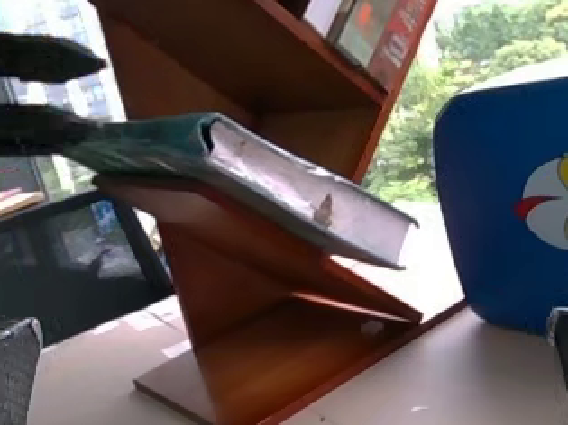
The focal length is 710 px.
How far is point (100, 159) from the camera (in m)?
0.419
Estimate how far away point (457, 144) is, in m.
0.430
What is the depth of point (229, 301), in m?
0.580
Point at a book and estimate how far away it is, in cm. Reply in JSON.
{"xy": [298, 195], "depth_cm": 34.0}
